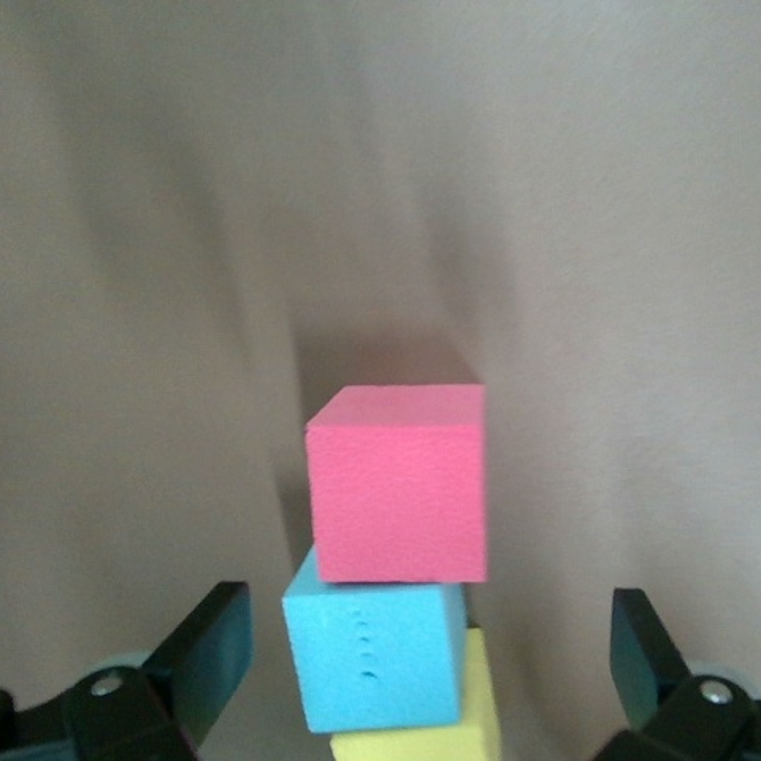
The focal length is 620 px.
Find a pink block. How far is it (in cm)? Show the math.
Location: (393, 451)
Opposite edges: (310, 486), (483, 482)
Apparent span = sqrt((483 - 310)^2 + (486 - 482)^2) = 173 px
True span: about 5.7 cm
Distance from the camera = focal length * true span / apparent span = 620 * 5.7 / 173 = 20.4 cm
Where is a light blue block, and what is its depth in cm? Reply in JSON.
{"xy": [379, 649], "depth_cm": 21.8}
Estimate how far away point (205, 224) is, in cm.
25.1
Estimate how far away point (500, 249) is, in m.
0.25
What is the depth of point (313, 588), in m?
0.22
